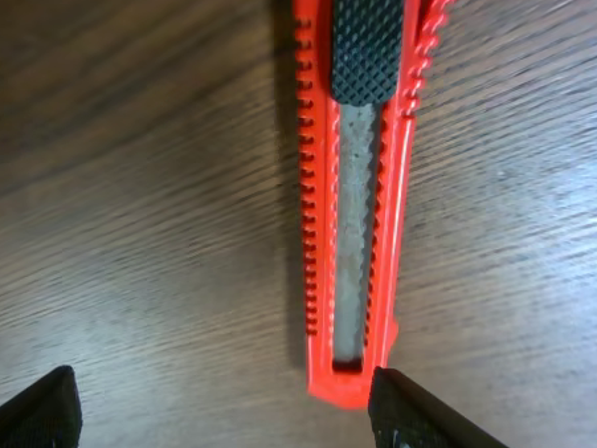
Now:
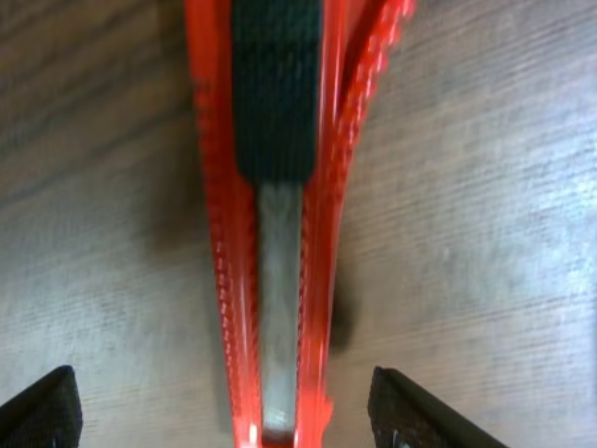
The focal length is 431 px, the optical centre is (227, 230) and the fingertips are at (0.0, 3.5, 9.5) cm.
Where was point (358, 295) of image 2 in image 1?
[422, 216]
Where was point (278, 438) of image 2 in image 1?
[347, 360]
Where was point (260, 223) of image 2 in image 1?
[343, 144]
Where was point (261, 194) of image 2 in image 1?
[346, 117]
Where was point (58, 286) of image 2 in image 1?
[149, 226]
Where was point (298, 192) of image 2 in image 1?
[378, 113]
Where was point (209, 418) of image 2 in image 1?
[280, 353]
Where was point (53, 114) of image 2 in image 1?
[166, 63]
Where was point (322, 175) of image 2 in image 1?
[399, 94]
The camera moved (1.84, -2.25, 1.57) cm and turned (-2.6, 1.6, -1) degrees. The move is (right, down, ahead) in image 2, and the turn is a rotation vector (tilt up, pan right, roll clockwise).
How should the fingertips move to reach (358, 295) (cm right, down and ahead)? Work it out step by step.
In image 1: (422, 216)
Lens distortion: small
Without the rotation = (422, 216) rotated by (2.6, -1.6, 1) degrees = (408, 200)
Disparity in y = 200 - 295 = -95 px
Pixels from centre = 200 - 230 = -30 px
Depth = (focal length * move down - pixels from centre * move ahead) / disparity = (431 * (-2.25) - (-30) * 1.57) / (-95) = (-969.75 - (-47.1)) / (-95) = -922.65 / (-95) = 9.7 cm
Right of the camera = (x - centre x) * depth / focal length = (358 - 227) * 9.7 / 431 = 2.9 cm
Down from the camera = (y - centre y) * depth / focal length = (295 - 230) * 9.7 / 431 = 1.5 cm
Offset = (right, down, depth) - fingertips = (2.9, 1.5, 9.7) - (0.0, 3.5, 9.5) = (2.9, -2.0, 0.2) cm
Between the fingers? maybe
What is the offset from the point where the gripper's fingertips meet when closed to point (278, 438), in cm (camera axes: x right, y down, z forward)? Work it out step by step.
In image 1: (347, 360)
Lens distortion: small
Without the rotation = (347, 360) rotated by (2.6, -1.6, 1) degrees = (331, 340)
Disparity in y = 340 - 438 = -98 px
Pixels from centre = 340 - 230 = 110 px
Depth = (focal length * move down - pixels from centre * move ahead) / disparity = (431 * (-2.25) - 110 * 1.57) / (-98) = (-969.75 - 172.7) / (-98) = -1142.45 / (-98) = 11.7 cm
Right of the camera = (x - centre x) * depth / focal length = (278 - 227) * 11.7 / 431 = 1.4 cm
Down from the camera = (y - centre y) * depth / focal length = (438 - 230) * 11.7 / 431 = 5.6 cm
Offset = (right, down, depth) - fingertips = (1.4, 5.6, 11.7) - (0.0, 3.5, 9.5) = (1.4, 2.1, 2.2) cm
Between the fingers? no
